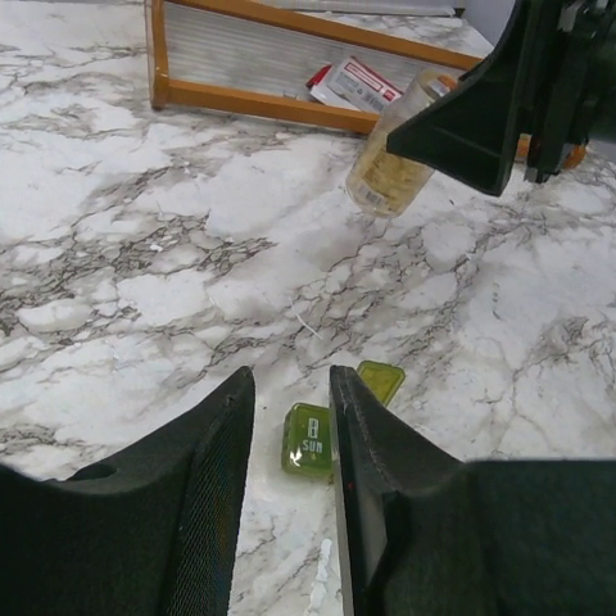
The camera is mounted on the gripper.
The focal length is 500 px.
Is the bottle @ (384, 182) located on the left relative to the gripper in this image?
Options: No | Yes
No
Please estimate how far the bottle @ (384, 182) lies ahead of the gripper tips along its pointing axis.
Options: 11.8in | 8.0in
8.0in
